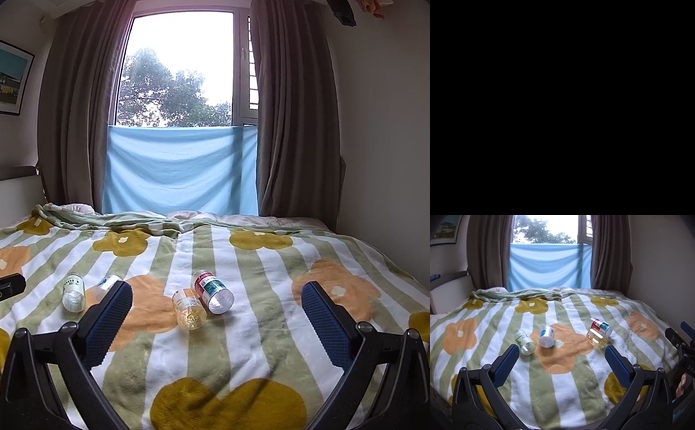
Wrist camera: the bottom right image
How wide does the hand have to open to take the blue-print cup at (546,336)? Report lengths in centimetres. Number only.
5.7
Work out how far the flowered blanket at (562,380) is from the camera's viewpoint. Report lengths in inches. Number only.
11.0
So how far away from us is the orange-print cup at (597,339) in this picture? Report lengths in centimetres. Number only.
40.2
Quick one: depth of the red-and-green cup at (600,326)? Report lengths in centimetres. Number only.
46.7
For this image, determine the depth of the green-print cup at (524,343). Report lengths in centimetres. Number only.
34.9
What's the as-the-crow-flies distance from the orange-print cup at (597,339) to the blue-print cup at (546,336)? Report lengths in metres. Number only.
0.210
